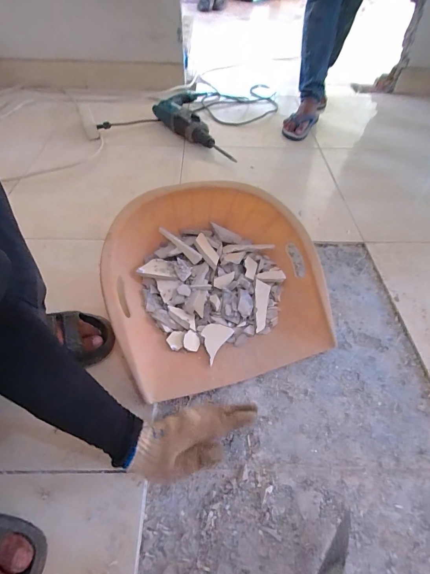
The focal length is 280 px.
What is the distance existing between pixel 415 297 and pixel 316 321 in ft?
0.861

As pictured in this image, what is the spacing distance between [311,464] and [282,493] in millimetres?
63

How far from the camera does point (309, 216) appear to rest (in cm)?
80.4

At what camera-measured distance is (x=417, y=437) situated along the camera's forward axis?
1.528 ft

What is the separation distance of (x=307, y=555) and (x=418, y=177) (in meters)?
1.108

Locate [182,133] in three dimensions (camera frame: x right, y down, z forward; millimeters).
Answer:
(-121, -565, 1043)

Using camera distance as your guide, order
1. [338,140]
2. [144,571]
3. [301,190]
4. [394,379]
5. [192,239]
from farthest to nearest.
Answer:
[338,140]
[301,190]
[192,239]
[394,379]
[144,571]

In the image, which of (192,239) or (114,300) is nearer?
(114,300)

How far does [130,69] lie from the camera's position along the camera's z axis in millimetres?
1275

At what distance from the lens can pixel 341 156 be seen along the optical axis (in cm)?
105.8

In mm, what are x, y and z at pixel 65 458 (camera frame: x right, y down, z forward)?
(-227, 260, 429)

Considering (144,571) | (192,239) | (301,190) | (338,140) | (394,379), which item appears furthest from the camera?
(338,140)

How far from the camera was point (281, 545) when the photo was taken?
1.249ft

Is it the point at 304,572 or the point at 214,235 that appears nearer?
the point at 304,572

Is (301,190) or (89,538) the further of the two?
(301,190)

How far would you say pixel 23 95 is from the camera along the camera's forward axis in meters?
1.239

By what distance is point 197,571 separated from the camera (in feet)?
1.191

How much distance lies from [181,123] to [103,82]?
597mm

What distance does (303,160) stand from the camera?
97.6 centimetres

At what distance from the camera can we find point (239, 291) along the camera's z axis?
593 millimetres

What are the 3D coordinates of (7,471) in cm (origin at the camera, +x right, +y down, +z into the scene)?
(-30.9, 27.4, 42.0)

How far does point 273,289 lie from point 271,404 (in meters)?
0.235

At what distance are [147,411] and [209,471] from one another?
134 mm
